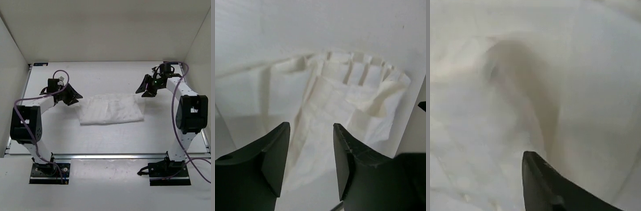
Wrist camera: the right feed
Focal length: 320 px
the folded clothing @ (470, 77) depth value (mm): 231
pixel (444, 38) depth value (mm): 251
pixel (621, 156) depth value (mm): 214
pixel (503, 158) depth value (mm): 255
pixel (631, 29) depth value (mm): 183
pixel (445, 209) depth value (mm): 369
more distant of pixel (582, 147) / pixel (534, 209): pixel (582, 147)
